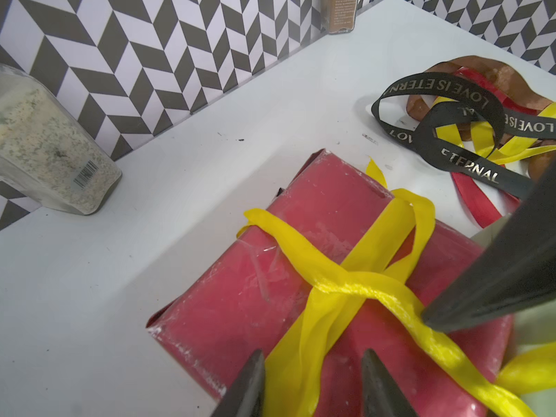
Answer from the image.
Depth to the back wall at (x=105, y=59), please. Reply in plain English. Close to 22.4 cm.
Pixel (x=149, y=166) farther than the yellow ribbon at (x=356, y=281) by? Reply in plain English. It's 15.1 cm farther away.
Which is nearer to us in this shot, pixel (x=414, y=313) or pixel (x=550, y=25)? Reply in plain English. Pixel (x=414, y=313).
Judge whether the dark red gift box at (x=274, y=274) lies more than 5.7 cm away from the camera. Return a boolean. true
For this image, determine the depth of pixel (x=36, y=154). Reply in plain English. Roughly 17.2 cm.
